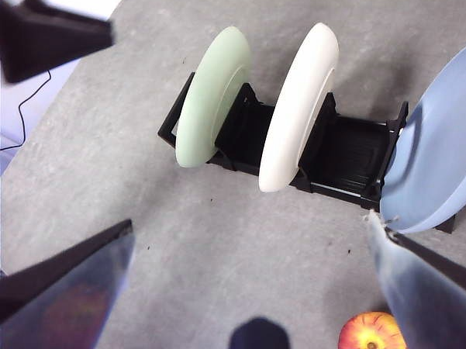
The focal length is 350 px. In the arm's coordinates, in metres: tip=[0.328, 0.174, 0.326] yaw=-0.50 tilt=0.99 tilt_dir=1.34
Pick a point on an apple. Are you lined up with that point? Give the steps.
Apple: at (372, 333)
Where the gripper would land, going straight down: (350, 324)
Error right in the picture ~ 0.019 m
Error up in the picture ~ -0.008 m
Picture right, in the arm's axes = (cos(yaw), sin(yaw)) = (cos(-0.50), sin(-0.50)) = (0.878, -0.479)
Picture up, in the arm's axes = (-sin(yaw), cos(yaw)) = (0.479, 0.878)
Move = error right * picture right + error up * picture up = 0.019 * (0.878, -0.479) + (-0.008) * (0.479, 0.878) = (0.013, -0.016) m
New position = tip + move = (0.328, 0.174) + (0.013, -0.016) = (0.341, 0.158) m
Length of the move = sqrt(0.013**2 + (-0.016)**2) = 0.021 m
Lined up (within 0.02 m)? 0.021 >= 0.02, so no
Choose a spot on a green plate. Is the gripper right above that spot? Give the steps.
Green plate: at (213, 93)
Where the gripper would land, going straight down: (350, 324)
Error right in the picture ~ -0.104 m
Error up in the picture ~ 0.230 m
Picture right, in the arm's axes = (cos(yaw), sin(yaw)) = (cos(-0.50), sin(-0.50)) = (0.878, -0.479)
Picture up, in the arm's axes = (-sin(yaw), cos(yaw)) = (0.479, 0.878)
Move = error right * picture right + error up * picture up = -0.104 * (0.878, -0.479) + 0.230 * (0.479, 0.878) = (0.019, 0.252) m
New position = tip + move = (0.328, 0.174) + (0.019, 0.252) = (0.347, 0.426) m
Length of the move = sqrt(0.019**2 + 0.252**2) = 0.253 m
Lined up (within 0.02 m)? 0.253 >= 0.02, so no
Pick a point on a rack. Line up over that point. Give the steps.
Rack: at (349, 159)
Where the gripper would land, going straight down: (350, 324)
Error right in the picture ~ 0.022 m
Error up in the picture ~ 0.202 m
Picture right, in the arm's axes = (cos(yaw), sin(yaw)) = (cos(-0.50), sin(-0.50)) = (0.878, -0.479)
Picture up, in the arm's axes = (-sin(yaw), cos(yaw)) = (0.479, 0.878)
Move = error right * picture right + error up * picture up = 0.022 * (0.878, -0.479) + 0.202 * (0.479, 0.878) = (0.116, 0.167) m
New position = tip + move = (0.328, 0.174) + (0.116, 0.167) = (0.444, 0.341) m
Length of the move = sqrt(0.116**2 + 0.167**2) = 0.203 m
Lined up to begin with (within 0.02 m)? 0.203 >= 0.02, so no
